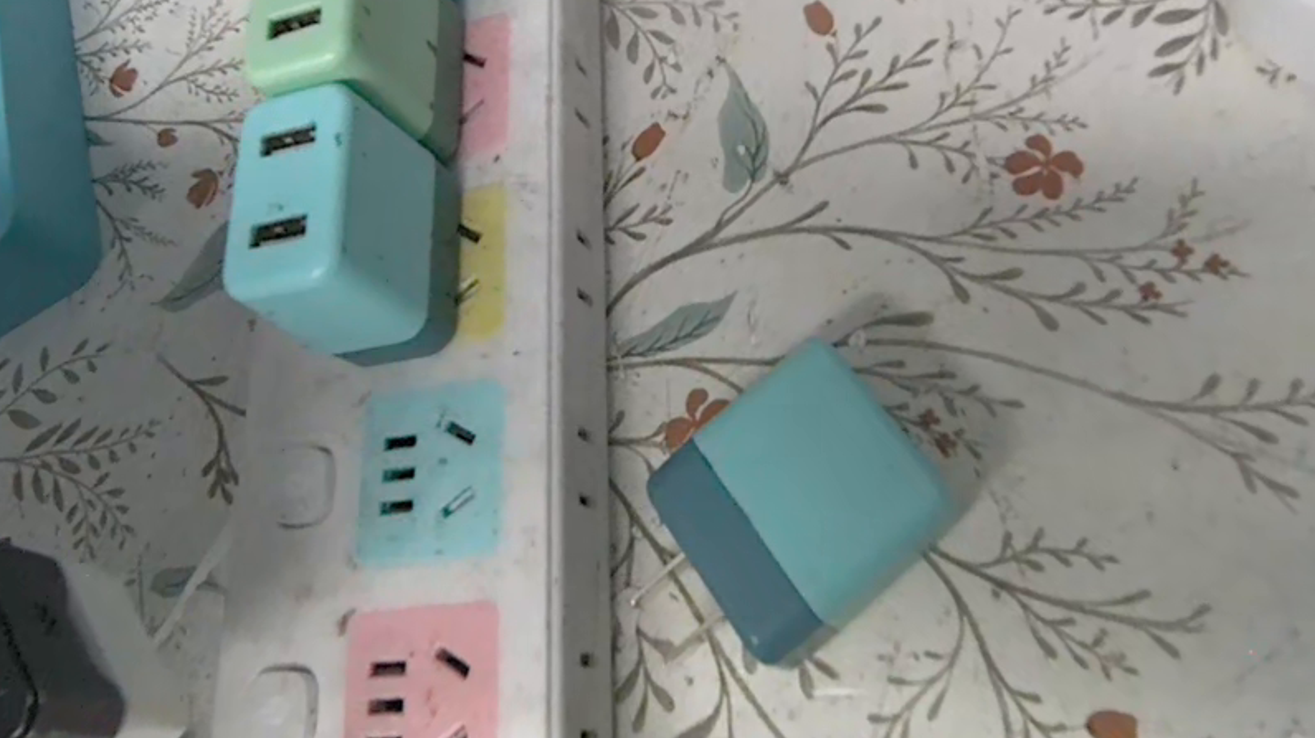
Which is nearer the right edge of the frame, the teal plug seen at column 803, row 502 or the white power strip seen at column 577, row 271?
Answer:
the teal plug
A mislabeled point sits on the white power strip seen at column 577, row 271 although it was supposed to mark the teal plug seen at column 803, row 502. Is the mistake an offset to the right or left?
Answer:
left
